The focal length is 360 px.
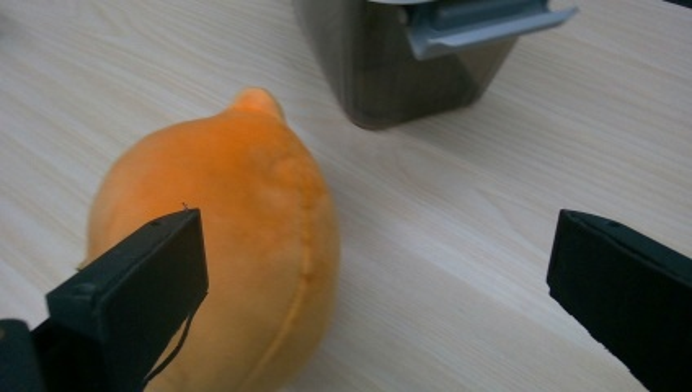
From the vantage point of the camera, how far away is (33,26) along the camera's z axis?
1.125 ft

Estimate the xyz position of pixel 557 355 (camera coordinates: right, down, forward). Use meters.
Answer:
(0.124, 0.093, 0.206)

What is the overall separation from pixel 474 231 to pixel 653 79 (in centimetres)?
25.0

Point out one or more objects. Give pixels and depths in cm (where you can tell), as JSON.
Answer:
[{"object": "orange plush toy", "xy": [221, 237]}, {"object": "worktop", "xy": [456, 245], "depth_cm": 23.9}, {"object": "lidded box", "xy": [408, 56]}]

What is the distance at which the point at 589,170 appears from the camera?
272 millimetres

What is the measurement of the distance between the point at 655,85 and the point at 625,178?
12.3 centimetres

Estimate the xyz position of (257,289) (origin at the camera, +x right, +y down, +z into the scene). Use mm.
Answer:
(-35, 38, 142)

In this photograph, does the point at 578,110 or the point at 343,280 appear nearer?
the point at 343,280

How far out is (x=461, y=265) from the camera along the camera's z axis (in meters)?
0.232

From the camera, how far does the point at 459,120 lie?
0.965ft

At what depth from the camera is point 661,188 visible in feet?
0.870

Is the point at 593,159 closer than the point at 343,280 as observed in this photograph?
No

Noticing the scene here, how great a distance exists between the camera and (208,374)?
133mm

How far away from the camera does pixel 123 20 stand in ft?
1.152

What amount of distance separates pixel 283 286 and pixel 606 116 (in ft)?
1.018

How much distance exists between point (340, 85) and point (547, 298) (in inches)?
8.04

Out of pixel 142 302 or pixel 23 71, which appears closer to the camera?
pixel 142 302

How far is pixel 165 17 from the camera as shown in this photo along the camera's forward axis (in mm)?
354
